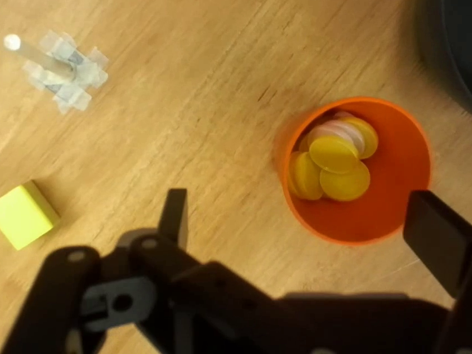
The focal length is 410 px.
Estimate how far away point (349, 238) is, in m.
0.214
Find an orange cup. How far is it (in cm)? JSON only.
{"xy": [397, 169], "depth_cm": 23.0}
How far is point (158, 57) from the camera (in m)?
0.272
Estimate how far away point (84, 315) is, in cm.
9.5
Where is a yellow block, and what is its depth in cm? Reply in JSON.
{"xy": [22, 216], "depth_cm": 25.9}
